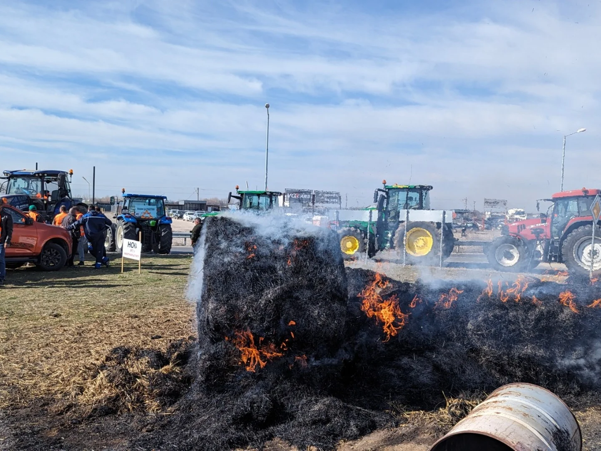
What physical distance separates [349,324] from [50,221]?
15434mm

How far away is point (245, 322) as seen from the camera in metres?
4.54

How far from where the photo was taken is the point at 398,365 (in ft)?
17.4

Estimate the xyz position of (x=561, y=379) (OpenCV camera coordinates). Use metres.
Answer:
(2.75, 1.62, 5.18)

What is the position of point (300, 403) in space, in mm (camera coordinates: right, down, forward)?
(-1, 1605, 4472)

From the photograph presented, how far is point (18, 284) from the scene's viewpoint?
10.8 meters

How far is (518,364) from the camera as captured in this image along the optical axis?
523 centimetres

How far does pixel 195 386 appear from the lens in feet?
15.6

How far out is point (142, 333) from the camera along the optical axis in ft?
22.8

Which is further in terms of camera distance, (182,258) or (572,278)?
(182,258)

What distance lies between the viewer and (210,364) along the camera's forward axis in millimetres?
4630

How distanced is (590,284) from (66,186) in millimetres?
16685

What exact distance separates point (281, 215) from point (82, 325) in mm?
3744

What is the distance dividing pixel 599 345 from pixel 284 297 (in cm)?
352

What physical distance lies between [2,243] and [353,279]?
790 centimetres

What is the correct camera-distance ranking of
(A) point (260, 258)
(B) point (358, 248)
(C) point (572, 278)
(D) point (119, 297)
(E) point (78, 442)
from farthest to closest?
(B) point (358, 248), (D) point (119, 297), (C) point (572, 278), (A) point (260, 258), (E) point (78, 442)

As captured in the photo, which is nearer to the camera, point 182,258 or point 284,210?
point 284,210

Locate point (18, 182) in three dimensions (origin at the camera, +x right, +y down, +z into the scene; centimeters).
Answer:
(-1014, -155, 1786)

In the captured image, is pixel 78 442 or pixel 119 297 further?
pixel 119 297

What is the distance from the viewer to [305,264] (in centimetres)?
487

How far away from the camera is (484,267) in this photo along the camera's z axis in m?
16.1

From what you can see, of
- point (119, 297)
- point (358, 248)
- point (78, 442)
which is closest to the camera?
point (78, 442)

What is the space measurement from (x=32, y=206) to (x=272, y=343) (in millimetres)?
14845
